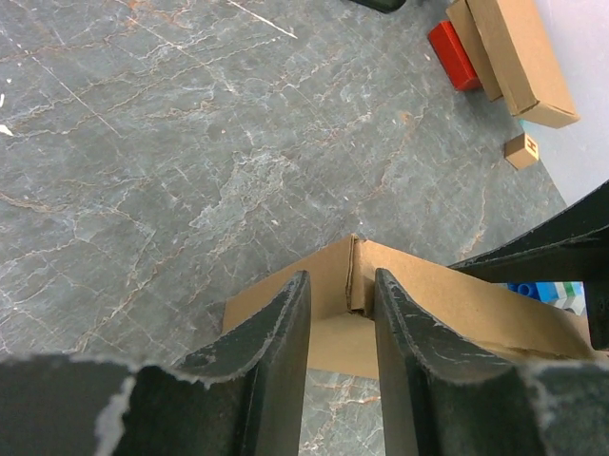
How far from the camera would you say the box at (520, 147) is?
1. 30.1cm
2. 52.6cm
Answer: 2. 52.6cm
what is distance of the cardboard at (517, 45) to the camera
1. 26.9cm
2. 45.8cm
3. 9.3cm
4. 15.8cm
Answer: 2. 45.8cm
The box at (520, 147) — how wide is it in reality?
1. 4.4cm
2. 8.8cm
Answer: 1. 4.4cm
